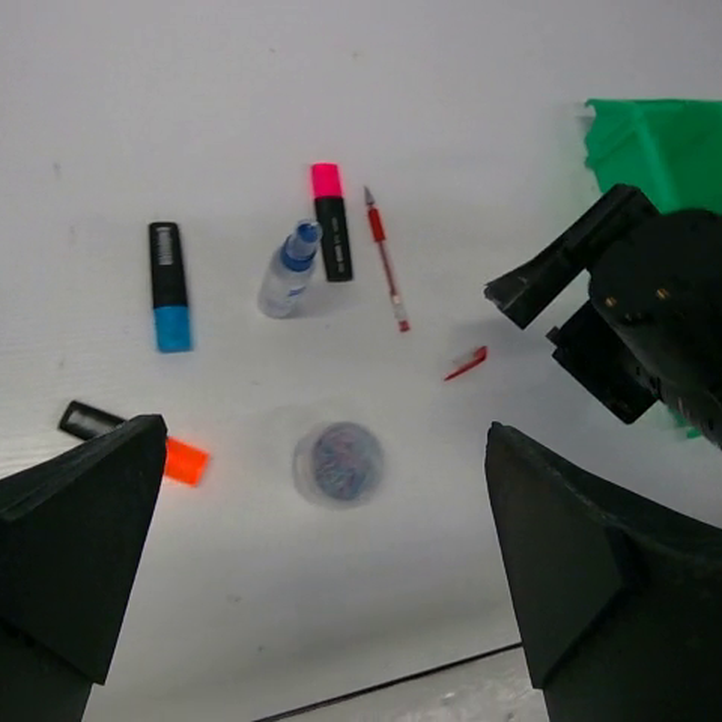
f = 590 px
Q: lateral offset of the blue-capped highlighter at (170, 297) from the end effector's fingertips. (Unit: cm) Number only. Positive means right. -12.9
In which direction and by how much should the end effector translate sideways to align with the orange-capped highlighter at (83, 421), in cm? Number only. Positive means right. -17.9
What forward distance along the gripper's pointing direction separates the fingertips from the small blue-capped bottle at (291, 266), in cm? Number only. 21.8
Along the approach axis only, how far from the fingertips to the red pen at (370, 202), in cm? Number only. 36.8
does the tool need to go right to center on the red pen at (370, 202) yes
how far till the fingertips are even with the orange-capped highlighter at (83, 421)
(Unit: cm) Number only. 14.8
